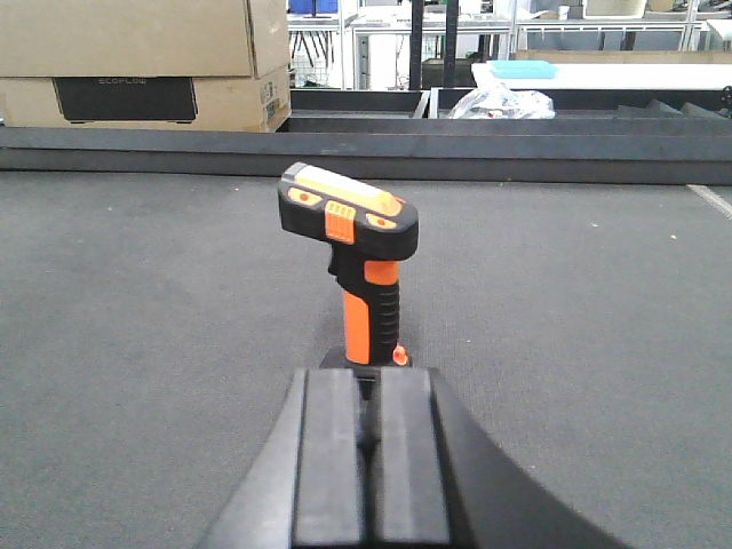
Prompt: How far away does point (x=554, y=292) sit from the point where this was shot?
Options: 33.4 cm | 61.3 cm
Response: 61.3 cm

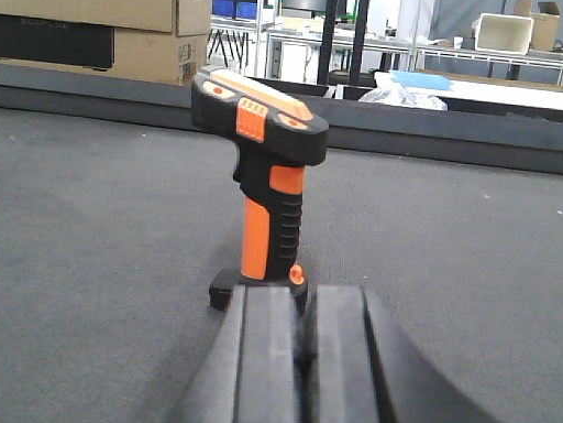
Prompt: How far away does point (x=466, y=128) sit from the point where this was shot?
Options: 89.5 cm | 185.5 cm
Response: 89.5 cm

